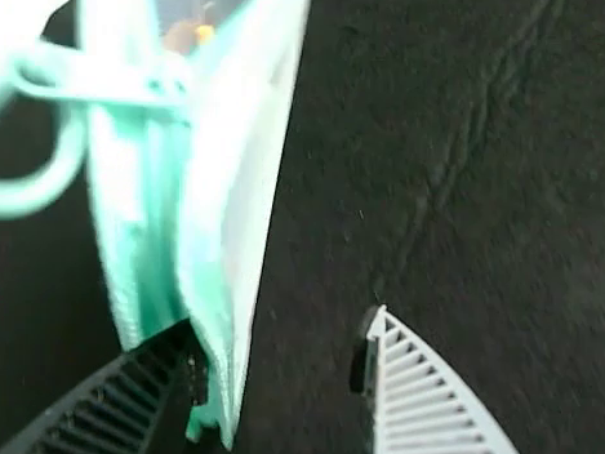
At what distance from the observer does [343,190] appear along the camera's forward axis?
0.961 ft

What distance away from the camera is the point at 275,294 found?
0.281m

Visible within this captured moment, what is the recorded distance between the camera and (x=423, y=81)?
0.306 m

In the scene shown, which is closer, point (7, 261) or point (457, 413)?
point (457, 413)

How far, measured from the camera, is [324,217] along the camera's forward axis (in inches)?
11.41

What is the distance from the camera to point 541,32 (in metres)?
0.303

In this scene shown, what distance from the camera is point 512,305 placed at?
10.29 inches

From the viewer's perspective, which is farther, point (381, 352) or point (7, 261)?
point (7, 261)

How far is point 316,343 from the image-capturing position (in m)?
0.270

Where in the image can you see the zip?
(152, 188)

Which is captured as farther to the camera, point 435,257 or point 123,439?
point 435,257

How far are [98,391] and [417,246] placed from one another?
0.199 meters

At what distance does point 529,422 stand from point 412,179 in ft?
0.382

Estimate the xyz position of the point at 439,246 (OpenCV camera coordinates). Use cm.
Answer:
(6.2, 0.9, 27.5)

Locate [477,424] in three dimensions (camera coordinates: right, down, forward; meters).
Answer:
(0.028, 0.032, 0.096)

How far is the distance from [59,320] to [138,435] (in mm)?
226

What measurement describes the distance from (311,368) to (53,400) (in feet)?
0.429

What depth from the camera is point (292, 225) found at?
29.2 cm
